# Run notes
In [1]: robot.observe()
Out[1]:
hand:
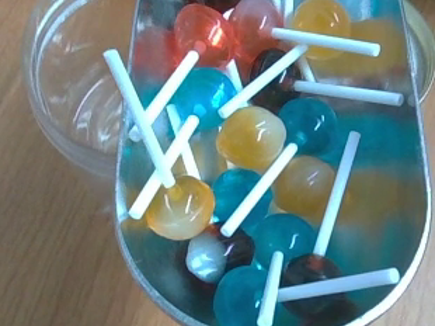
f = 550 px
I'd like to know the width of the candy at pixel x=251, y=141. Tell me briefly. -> Close to 0.5 inches.
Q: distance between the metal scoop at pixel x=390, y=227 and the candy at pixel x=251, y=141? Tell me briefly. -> Close to 1.3 inches.
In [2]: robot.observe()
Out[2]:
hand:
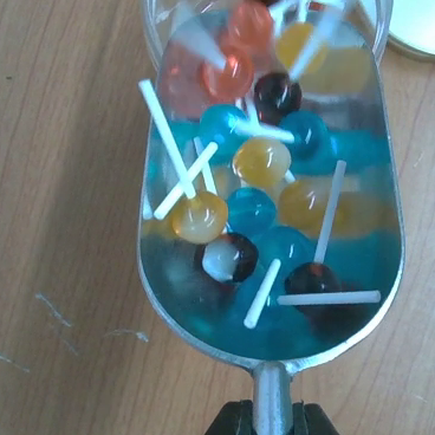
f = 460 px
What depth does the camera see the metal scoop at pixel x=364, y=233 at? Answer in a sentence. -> The camera is 4.2 inches from the metal scoop at pixel x=364, y=233.
